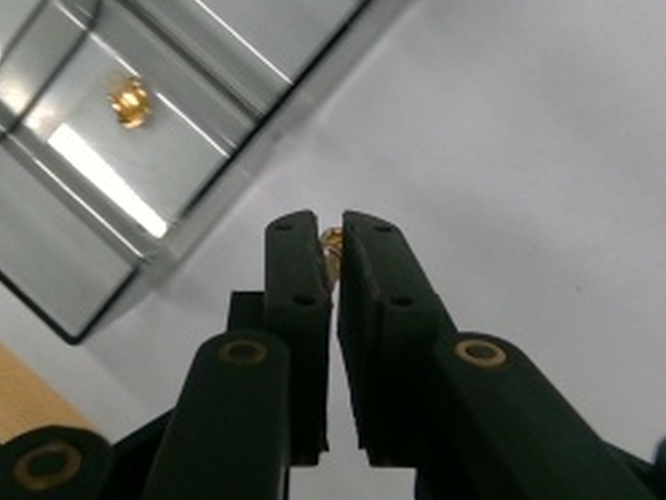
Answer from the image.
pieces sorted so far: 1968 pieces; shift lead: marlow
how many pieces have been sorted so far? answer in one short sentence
1968 pieces have been sorted so far.

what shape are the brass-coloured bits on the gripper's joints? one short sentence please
they're round, like little rings.

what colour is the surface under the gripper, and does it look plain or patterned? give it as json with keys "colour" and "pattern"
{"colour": "white or pale grey", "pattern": "plain"}

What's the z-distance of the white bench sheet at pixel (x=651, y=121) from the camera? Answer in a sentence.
From the viewpoint of this photo, the white bench sheet at pixel (x=651, y=121) is 6.0 inches away.

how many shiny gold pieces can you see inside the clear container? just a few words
just one

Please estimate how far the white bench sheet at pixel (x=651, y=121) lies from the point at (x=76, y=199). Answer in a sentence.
The segment joining the white bench sheet at pixel (x=651, y=121) and the point at (x=76, y=199) has a length of 6.0 inches.

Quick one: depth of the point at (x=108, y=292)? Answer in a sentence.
The distance from the camera to the point at (x=108, y=292) comes out to 6.4 inches.

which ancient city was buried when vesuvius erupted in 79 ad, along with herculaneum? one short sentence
it was pompeii.

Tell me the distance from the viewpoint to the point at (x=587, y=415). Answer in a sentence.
The depth of the point at (x=587, y=415) is 6.4 inches.

